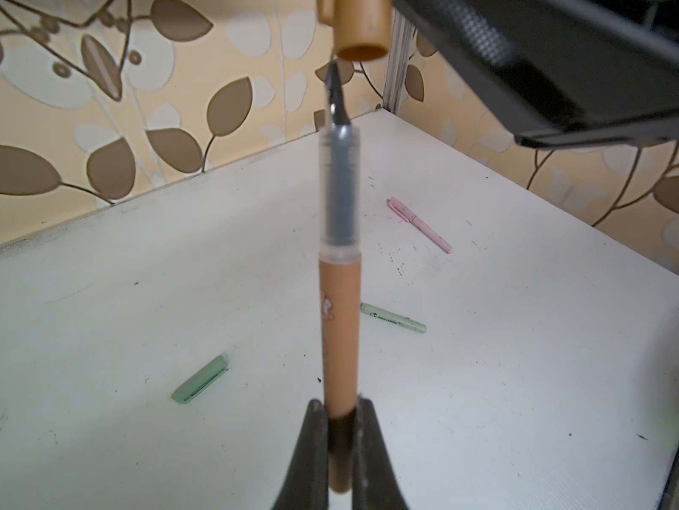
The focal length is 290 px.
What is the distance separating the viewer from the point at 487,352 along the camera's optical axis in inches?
13.47

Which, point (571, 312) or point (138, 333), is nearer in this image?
point (138, 333)

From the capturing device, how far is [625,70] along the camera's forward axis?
0.170ft

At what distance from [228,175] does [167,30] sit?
0.212 meters

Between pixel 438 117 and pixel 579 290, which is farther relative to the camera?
pixel 438 117

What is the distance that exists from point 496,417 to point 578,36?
13.29 inches

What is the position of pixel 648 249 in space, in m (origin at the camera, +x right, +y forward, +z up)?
(0.539, 0.492, 0.010)

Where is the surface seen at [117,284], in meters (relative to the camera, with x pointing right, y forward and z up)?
(-0.298, 0.383, -0.036)

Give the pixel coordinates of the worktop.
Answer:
(506,375)

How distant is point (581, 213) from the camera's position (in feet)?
1.808

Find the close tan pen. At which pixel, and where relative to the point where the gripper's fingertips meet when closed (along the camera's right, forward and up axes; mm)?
(340,336), offset (1, -17, 30)

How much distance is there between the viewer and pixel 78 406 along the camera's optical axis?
29.2cm

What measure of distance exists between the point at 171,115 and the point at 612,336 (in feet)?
2.368

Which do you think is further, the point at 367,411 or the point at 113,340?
the point at 113,340

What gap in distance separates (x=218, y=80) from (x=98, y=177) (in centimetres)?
25.1

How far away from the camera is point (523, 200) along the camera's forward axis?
52.6 cm

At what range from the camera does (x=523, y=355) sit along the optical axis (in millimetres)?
342

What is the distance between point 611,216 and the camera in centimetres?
51.6

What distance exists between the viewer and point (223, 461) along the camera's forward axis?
267mm
